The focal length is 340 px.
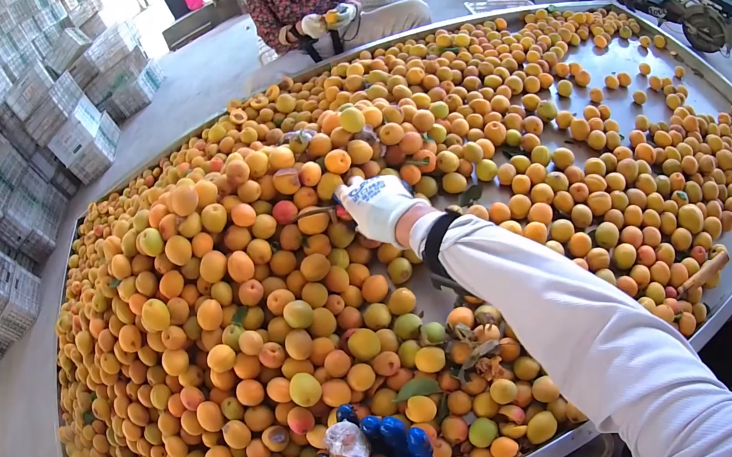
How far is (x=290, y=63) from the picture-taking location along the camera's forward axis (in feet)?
3.58

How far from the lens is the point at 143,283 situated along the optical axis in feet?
1.52

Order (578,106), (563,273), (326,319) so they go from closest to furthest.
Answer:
(563,273), (326,319), (578,106)

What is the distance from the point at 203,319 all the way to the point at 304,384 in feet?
0.57

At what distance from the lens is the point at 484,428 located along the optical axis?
14.37 inches

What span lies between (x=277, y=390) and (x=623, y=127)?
0.89 metres

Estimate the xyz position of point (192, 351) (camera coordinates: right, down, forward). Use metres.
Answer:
(-0.286, 0.192, 0.481)

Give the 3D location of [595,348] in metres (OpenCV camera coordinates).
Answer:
(0.172, 0.089, 0.204)

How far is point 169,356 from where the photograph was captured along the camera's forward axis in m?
0.43

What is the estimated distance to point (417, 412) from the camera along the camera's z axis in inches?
15.28

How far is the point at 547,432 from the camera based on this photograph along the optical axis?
333 mm

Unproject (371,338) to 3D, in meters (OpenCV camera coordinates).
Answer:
(0.007, 0.150, 0.453)

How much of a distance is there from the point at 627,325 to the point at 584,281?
0.06 m

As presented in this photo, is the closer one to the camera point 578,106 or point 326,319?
point 326,319

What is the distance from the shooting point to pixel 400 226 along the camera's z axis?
1.388ft

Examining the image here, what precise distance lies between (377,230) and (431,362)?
190 mm

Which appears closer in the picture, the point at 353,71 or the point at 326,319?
the point at 326,319

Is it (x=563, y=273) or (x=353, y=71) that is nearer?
(x=563, y=273)

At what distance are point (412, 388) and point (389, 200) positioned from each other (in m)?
0.25

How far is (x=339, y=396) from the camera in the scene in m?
0.41

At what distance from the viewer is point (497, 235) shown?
0.33 m

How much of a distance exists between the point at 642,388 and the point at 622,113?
0.79 metres

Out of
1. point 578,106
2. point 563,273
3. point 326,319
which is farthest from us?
point 578,106
